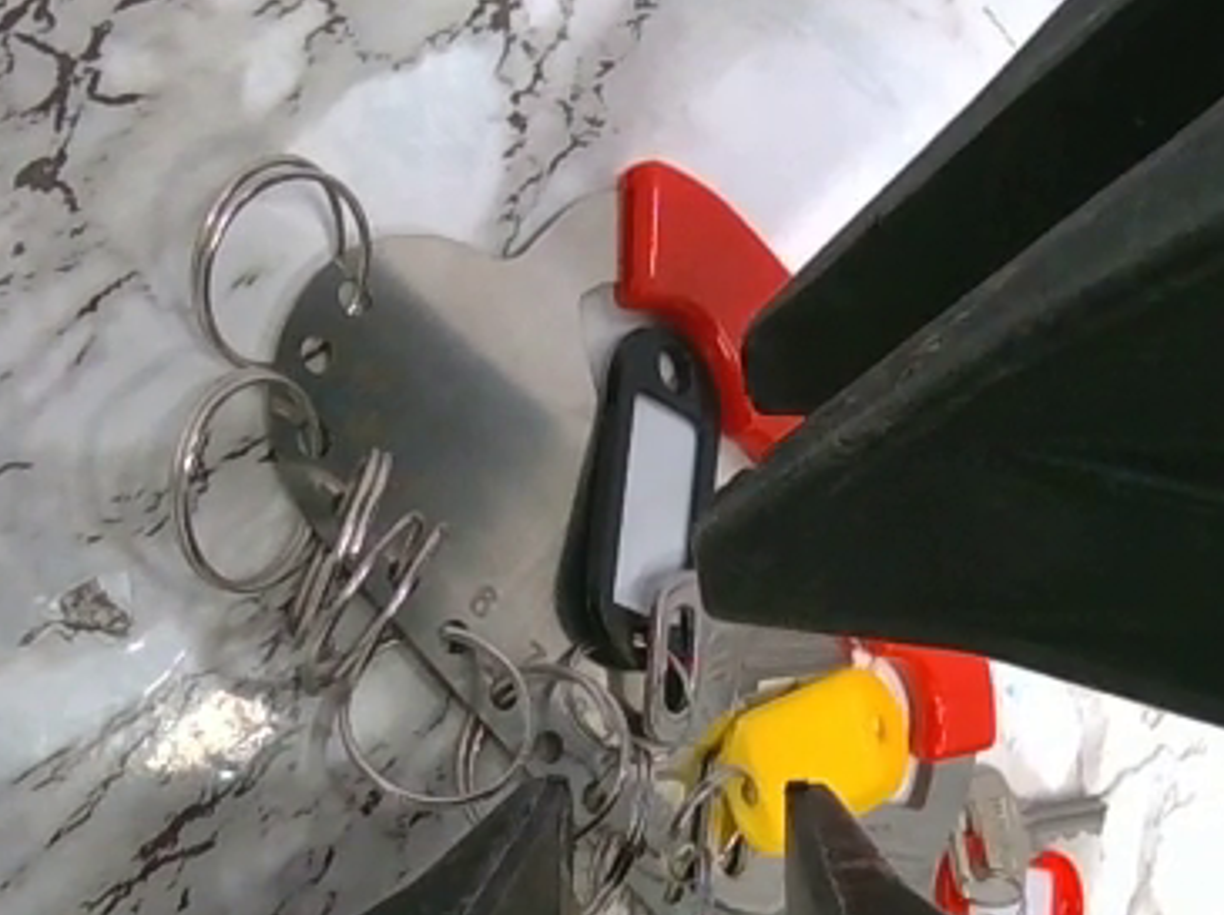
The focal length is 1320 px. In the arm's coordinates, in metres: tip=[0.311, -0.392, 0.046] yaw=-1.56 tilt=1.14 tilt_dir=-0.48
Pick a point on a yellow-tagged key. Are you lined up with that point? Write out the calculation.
Yellow-tagged key: pixel (836, 732)
Where the gripper would land if lowered vertically: (520, 801)
Offset right in the picture ≈ 0.055 m
Offset up in the picture ≈ 0.008 m
Picture right, in the arm's axes = (cos(yaw), sin(yaw)) = (cos(-1.56), sin(-1.56)) = (0.011, -1.000)
Picture up, in the arm's axes = (-sin(yaw), cos(yaw)) = (1.000, 0.011)
Move = offset right × picture right + offset up × picture up = 0.055 × (0.011, -1.000) + 0.008 × (1.000, 0.011) = (0.009, -0.055) m
Target = tip + move = (0.311, -0.392) + (0.009, -0.055) = (0.320, -0.447) m
Distance to move = √(0.009² + (-0.055)²) = 0.056 m
Lined up (within 0.02 m)? 0.056 ≥ 0.02, so no
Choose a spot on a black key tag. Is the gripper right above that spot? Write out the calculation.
Black key tag: pixel (658, 437)
Where the gripper would land if lowered vertically: (520, 801)
Offset right in the picture ≈ 0.020 m
Offset up in the picture ≈ 0.050 m
Picture right, in the arm's axes = (cos(yaw), sin(yaw)) = (cos(-1.56), sin(-1.56)) = (0.011, -1.000)
Picture up, in the arm's axes = (-sin(yaw), cos(yaw)) = (1.000, 0.011)
Move = offset right × picture right + offset up × picture up = 0.020 × (0.011, -1.000) + 0.050 × (1.000, 0.011) = (0.050, -0.019) m
Target = tip + move = (0.311, -0.392) + (0.050, -0.019) = (0.361, -0.411) m
Distance to move = √(0.050² + (-0.019)²) = 0.053 m
Lined up (within 0.02 m)? 0.053 ≥ 0.02, so no
